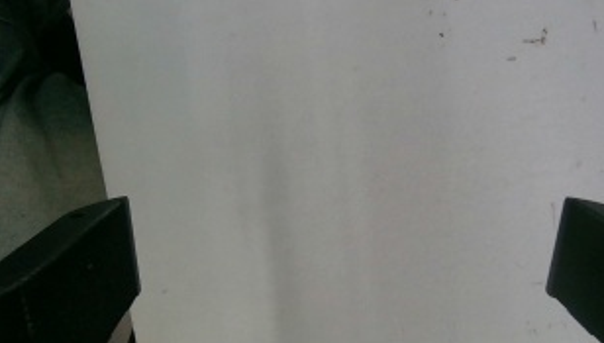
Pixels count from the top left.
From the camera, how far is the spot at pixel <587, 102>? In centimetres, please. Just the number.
23.6
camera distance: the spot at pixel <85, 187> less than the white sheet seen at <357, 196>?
no
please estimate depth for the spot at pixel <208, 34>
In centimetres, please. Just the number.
22.1
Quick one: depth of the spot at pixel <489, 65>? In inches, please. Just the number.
9.1
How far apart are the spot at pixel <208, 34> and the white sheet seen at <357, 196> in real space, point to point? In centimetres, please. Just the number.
11.4
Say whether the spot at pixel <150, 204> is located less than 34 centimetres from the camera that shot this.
yes
